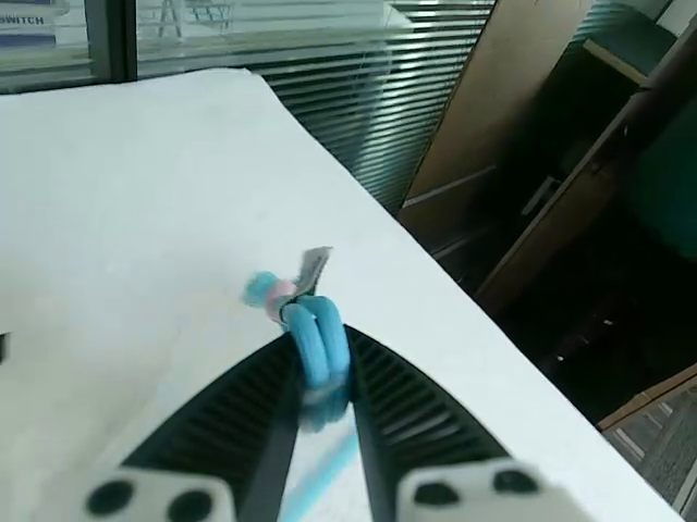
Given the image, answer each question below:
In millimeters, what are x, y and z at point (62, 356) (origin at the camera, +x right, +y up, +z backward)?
(-245, -79, -407)

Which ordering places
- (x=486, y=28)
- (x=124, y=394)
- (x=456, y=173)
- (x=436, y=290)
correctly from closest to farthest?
(x=124, y=394) < (x=436, y=290) < (x=486, y=28) < (x=456, y=173)

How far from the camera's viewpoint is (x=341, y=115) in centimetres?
102.1

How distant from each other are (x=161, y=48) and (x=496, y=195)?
1415 millimetres

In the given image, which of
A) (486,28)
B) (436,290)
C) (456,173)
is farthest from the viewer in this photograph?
(456,173)

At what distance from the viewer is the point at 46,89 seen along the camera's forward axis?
2.080 ft

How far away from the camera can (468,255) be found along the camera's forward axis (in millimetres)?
1811

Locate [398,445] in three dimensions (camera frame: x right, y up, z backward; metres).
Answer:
(0.008, -0.036, -0.094)

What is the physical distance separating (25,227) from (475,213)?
158.2 centimetres

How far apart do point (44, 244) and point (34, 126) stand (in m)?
0.185

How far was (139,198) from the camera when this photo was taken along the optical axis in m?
0.546

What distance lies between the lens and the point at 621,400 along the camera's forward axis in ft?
3.868

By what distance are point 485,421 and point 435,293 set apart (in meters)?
0.160

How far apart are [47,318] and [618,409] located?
1.228 m

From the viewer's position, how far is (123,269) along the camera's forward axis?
481mm

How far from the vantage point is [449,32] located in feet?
3.296

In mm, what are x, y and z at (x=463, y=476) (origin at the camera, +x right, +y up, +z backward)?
(17, -36, -81)

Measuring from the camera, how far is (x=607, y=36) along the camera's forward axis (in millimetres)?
1453

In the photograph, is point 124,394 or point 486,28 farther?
point 486,28

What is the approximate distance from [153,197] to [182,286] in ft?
0.427

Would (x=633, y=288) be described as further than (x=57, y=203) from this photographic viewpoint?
Yes

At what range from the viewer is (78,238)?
0.488m
